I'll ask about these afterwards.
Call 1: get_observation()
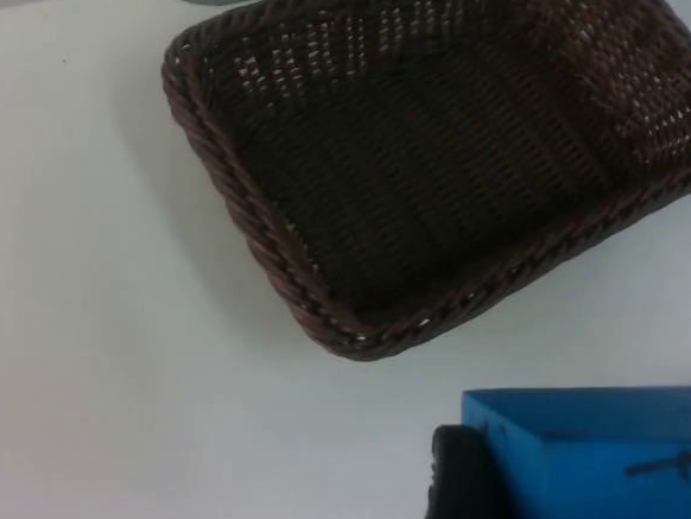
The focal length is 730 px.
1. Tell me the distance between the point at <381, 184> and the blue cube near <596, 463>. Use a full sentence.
The 3D distance between the point at <381, 184> and the blue cube near <596, 463> comes to 0.335 meters.
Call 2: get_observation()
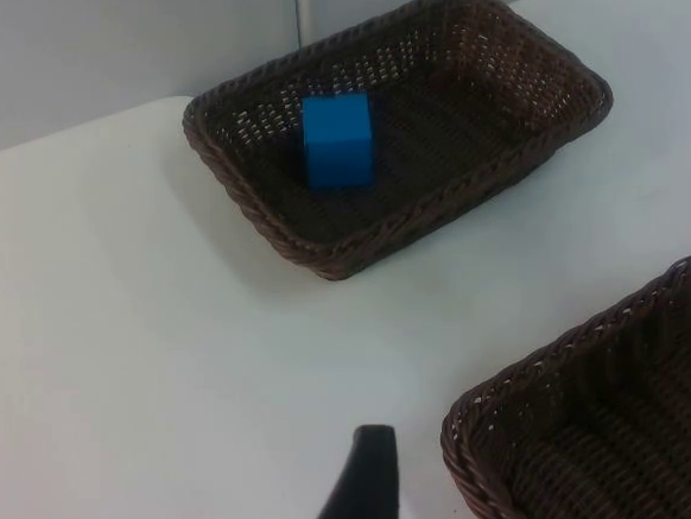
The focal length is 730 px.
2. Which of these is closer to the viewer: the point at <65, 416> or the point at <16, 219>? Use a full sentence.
Measured from the camera, the closer of the point at <65, 416> and the point at <16, 219> is the point at <65, 416>.
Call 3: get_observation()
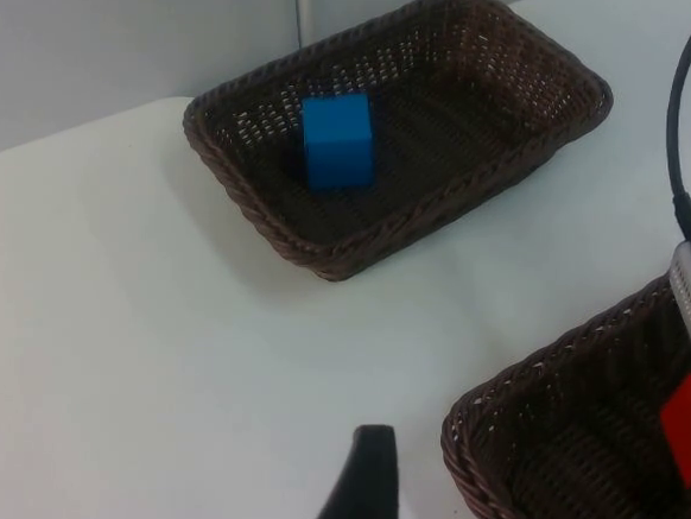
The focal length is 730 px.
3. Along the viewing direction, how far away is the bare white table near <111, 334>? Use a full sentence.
The bare white table near <111, 334> has a depth from the camera of 0.519 meters.
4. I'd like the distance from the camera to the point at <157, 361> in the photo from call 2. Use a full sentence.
The distance from the camera to the point at <157, 361> in the photo from call 2 is 0.504 meters.
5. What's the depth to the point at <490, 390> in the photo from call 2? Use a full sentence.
The point at <490, 390> in the photo from call 2 lies at roughly 0.420 meters from the camera.
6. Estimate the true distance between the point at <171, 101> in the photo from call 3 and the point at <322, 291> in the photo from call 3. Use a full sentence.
The distance of the point at <171, 101> in the photo from call 3 from the point at <322, 291> in the photo from call 3 is about 0.252 meters.
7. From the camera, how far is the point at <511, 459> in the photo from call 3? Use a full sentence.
From where the picture was taken, the point at <511, 459> in the photo from call 3 is about 0.443 meters away.
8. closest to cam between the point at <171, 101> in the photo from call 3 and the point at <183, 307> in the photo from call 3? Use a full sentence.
Comparing the point at <171, 101> in the photo from call 3 with the point at <183, 307> in the photo from call 3, the nearer to the camera is the point at <183, 307> in the photo from call 3.
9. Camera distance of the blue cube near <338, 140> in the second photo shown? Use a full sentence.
The estimated depth of the blue cube near <338, 140> in the second photo shown from the camera is 0.531 meters.
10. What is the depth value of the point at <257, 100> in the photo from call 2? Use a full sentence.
The distance between the lens and the point at <257, 100> in the photo from call 2 is 0.577 meters.
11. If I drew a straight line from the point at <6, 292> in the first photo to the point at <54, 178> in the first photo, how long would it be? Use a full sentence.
The 3D distance between the point at <6, 292> in the first photo and the point at <54, 178> in the first photo comes to 0.068 meters.
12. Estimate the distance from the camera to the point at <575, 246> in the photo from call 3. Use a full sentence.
The estimated depth of the point at <575, 246> in the photo from call 3 from the camera is 0.558 meters.
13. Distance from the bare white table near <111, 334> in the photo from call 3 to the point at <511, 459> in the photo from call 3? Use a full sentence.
A string stretched from the point at <511, 459> in the photo from call 3 to the bare white table near <111, 334> in the photo from call 3 would measure 0.286 meters.
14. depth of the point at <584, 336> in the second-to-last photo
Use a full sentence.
The estimated depth of the point at <584, 336> in the second-to-last photo from the camera is 0.439 meters.
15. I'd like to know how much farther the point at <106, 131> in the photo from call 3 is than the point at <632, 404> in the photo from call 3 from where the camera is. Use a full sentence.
From the viewpoint, the point at <106, 131> in the photo from call 3 is farther than the point at <632, 404> in the photo from call 3 by approximately 0.176 meters.
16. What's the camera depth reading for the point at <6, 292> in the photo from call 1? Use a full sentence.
From where the picture was taken, the point at <6, 292> in the photo from call 1 is about 0.372 meters away.
